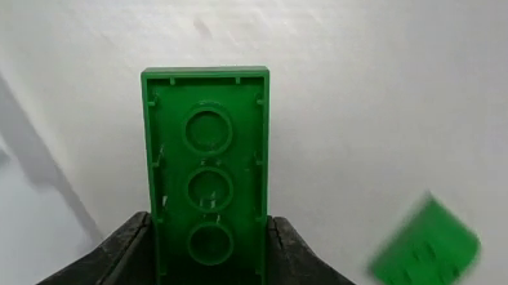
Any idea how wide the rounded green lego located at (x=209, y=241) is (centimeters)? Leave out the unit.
1.4

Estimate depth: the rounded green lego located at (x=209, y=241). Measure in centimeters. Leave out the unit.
14.9

